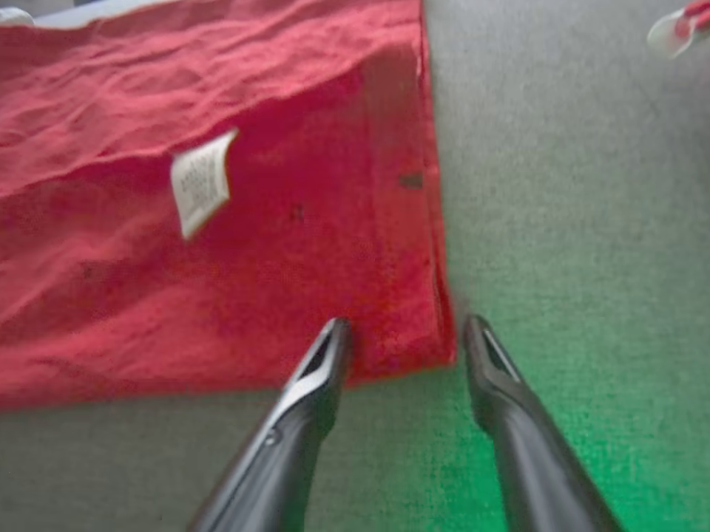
<question>Q: distance between the surface at (x=26, y=381) and the garment seen at (x=221, y=258)? [mm]</question>
<answer>The 3D distance between the surface at (x=26, y=381) and the garment seen at (x=221, y=258) comes to 77 mm.</answer>
<question>Q: distance between the surface at (x=155, y=275) and the surface at (x=526, y=120)? [mm]</question>
<answer>The 3D distance between the surface at (x=155, y=275) and the surface at (x=526, y=120) comes to 143 mm.</answer>
<question>Q: distance between the surface at (x=144, y=468) and the surface at (x=440, y=78)? [mm]</question>
<answer>The 3D distance between the surface at (x=144, y=468) and the surface at (x=440, y=78) comes to 177 mm.</answer>
<question>Q: distance between the surface at (x=526, y=376) and the surface at (x=32, y=502)? [mm]</question>
<answer>The 3D distance between the surface at (x=526, y=376) and the surface at (x=32, y=502) comes to 163 mm.</answer>
<question>What's the depth of the garment seen at (x=221, y=258) in this frame? [mm]</question>
<answer>The garment seen at (x=221, y=258) is at a depth of 131 mm.</answer>
